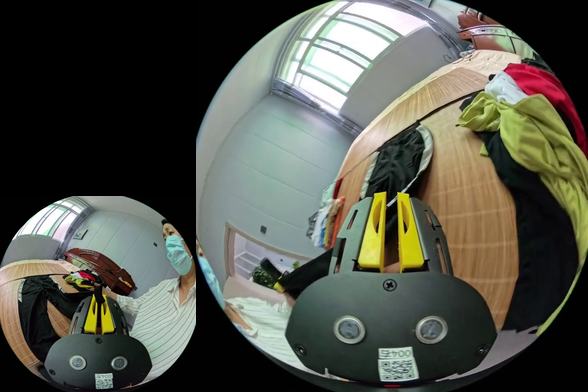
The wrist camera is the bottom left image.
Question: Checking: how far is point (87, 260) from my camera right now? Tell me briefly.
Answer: The distance between the lens and point (87, 260) is 1457 millimeters.

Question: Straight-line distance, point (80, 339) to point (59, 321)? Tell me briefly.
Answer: Point (80, 339) and point (59, 321) sit about 374 millimeters from each other.

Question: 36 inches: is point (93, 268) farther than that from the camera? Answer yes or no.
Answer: yes

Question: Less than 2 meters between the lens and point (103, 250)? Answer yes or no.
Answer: yes

